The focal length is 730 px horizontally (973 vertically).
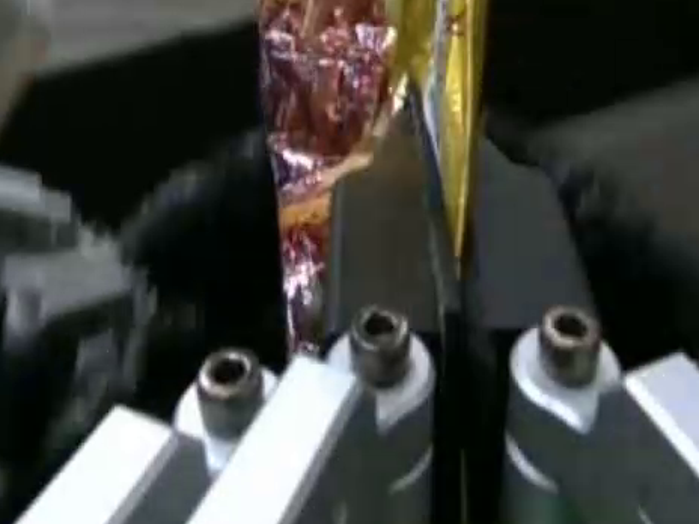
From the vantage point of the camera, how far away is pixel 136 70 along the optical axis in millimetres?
528

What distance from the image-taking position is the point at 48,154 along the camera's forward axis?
0.533 metres

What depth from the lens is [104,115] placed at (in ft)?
1.754

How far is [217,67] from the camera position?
549 mm

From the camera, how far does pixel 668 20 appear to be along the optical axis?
67.4 centimetres

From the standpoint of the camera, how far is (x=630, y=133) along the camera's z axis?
0.669 m

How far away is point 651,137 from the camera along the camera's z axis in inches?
26.53

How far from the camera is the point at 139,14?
19.25 inches

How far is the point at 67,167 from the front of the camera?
1.778ft

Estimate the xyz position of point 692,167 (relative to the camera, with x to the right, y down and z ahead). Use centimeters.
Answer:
(33.9, -7.0, 70.5)

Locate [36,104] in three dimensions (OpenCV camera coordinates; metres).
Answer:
(-0.221, -0.084, 0.519)
